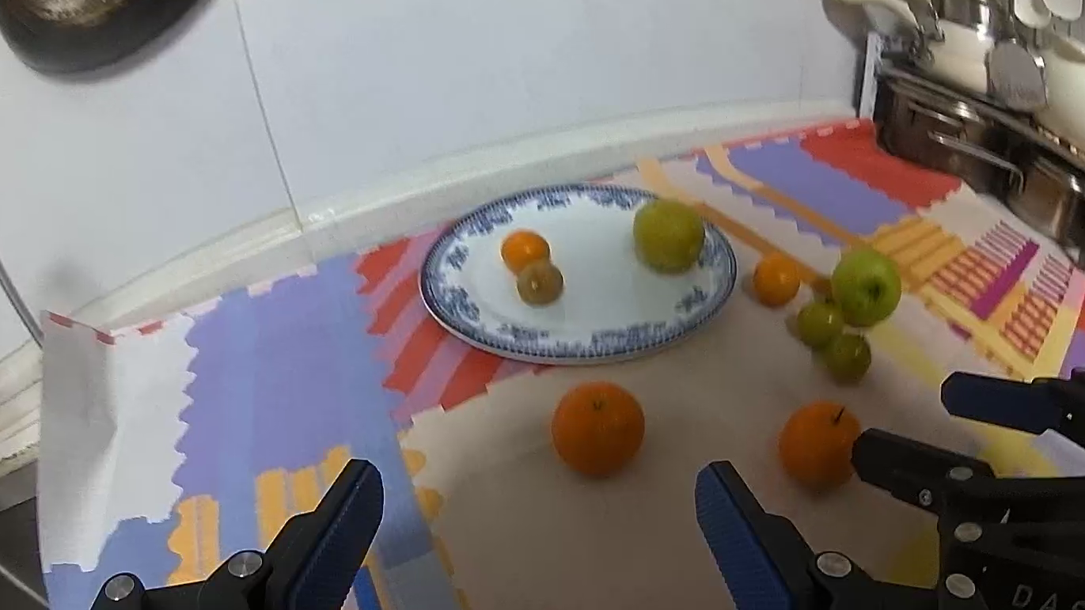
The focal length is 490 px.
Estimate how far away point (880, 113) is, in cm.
50.1
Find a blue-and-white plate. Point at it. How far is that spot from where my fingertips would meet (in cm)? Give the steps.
Where the fingertips would meet: pixel (537, 465), depth ≈ 13.1 cm
Blue-and-white plate: pixel (616, 310), depth ≈ 29.9 cm
Forward = object depth - fingertip depth = 29.9 - 13.1 = 16.8 cm
Right of the fingertips ≈ 4.9 cm
Down from the fingertips ≈ -5.2 cm
Total distance = sqrt(forward^2 + right^2 + down^2) = sqrt(16.8^2 + 4.9^2 + (-5.2)^2) = 18.3 cm
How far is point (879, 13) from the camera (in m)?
0.46
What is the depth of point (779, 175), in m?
0.45
